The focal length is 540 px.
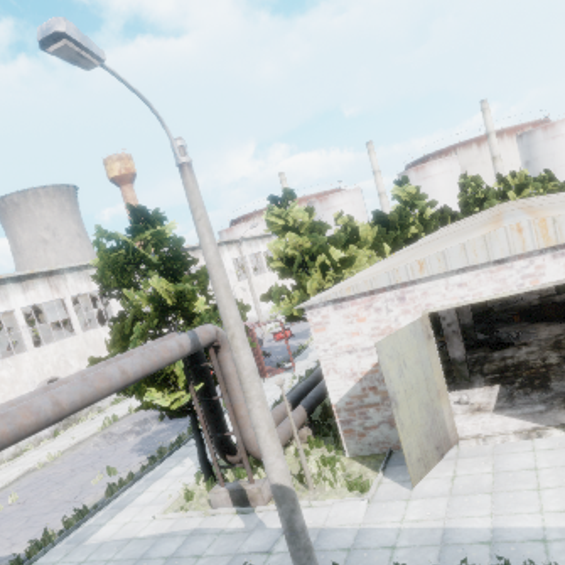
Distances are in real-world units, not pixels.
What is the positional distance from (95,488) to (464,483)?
47.5 ft

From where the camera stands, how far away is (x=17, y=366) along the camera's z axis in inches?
1240

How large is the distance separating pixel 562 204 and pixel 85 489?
21147 mm

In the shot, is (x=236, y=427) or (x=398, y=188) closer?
(x=236, y=427)

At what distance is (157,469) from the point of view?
67.8ft

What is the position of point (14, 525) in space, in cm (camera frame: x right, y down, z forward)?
(-969, 887, 1903)

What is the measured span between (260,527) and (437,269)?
327 inches

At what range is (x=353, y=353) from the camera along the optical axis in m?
16.0

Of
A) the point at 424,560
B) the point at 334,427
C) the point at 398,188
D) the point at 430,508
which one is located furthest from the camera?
the point at 398,188

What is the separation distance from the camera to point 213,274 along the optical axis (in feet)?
31.6

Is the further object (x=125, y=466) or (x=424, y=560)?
(x=125, y=466)

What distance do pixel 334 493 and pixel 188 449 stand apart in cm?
961

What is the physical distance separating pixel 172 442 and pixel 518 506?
643 inches

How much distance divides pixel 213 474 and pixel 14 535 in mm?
7412

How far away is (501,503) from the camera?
11494 mm

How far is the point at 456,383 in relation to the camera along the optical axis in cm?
2040

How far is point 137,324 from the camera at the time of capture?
51.8 ft

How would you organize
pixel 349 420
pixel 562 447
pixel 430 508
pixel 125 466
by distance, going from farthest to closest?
1. pixel 125 466
2. pixel 349 420
3. pixel 562 447
4. pixel 430 508

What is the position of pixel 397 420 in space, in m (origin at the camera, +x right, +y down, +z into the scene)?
(2.87, 3.50, 13.08)

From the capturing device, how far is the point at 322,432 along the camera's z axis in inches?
746

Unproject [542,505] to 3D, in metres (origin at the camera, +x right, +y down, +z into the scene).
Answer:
(5.57, 4.80, 10.99)

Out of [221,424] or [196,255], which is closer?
[221,424]

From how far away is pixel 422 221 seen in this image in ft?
203
